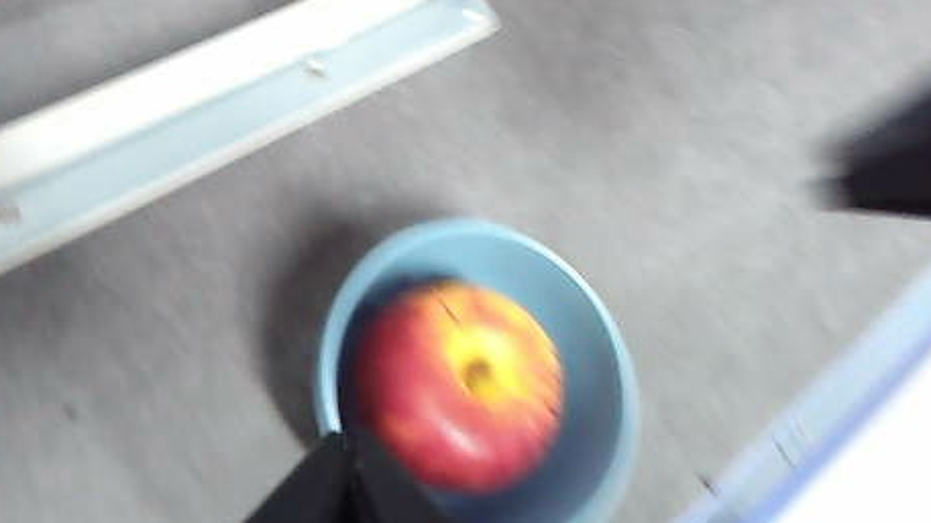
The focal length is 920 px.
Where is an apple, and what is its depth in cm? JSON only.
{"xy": [457, 373], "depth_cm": 31.3}
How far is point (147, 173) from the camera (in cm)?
30.8
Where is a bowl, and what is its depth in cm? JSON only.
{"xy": [546, 515], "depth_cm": 33.3}
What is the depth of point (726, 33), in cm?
48.8
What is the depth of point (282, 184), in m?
0.38
